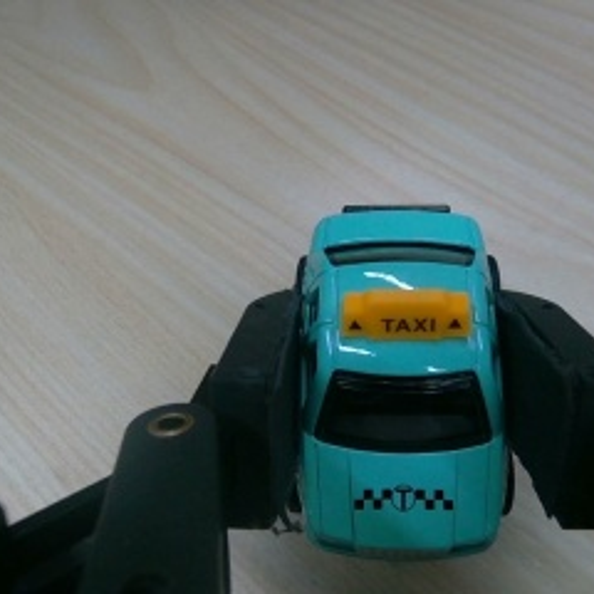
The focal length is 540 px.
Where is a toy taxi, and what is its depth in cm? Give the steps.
Pixel: (399, 382)
Edge pixels: (404, 209), (404, 558)
Size in the image = 558 - 209 = 349 px
True size ~ 5.5 cm
Distance = focal length * true size / size in the image = 540 * 5.5 / 349 = 8.5 cm
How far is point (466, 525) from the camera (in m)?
0.08
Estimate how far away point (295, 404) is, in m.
0.08
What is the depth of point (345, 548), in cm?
8.0
